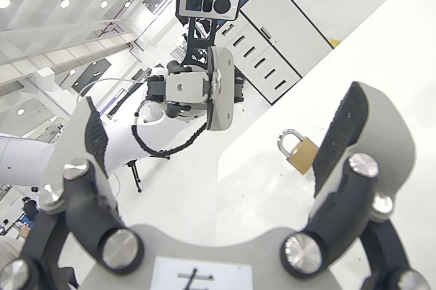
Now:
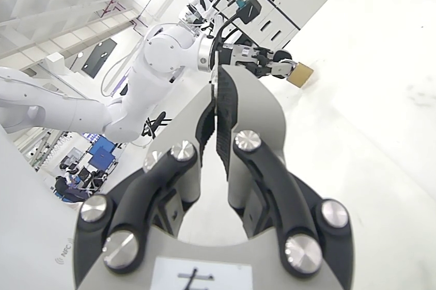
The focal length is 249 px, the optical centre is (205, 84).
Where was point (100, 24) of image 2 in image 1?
[97, 44]
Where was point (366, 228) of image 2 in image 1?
out of view
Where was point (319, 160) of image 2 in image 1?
out of view
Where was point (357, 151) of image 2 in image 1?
out of view
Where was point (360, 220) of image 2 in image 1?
out of view
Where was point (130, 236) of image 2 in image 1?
on the gripper
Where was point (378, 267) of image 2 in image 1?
out of view
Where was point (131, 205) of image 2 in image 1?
on the gripper
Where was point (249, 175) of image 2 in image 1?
on the gripper
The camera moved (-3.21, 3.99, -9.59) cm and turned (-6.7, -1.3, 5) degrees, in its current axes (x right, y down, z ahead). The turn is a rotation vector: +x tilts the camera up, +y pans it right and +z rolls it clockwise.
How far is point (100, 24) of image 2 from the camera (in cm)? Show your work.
In image 1: (97, 44)
Lens distortion: small
Without the rotation = (97, 44) rotated by (6.7, 1.3, -5) degrees = (97, 24)
Disparity in x = 97 - 100 = -3 px, too small to triangulate
Depth ≈ 576.2 cm
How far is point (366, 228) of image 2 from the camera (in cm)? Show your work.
In image 1: out of view, so can't triangulate
Depth ≈ 22.2 cm
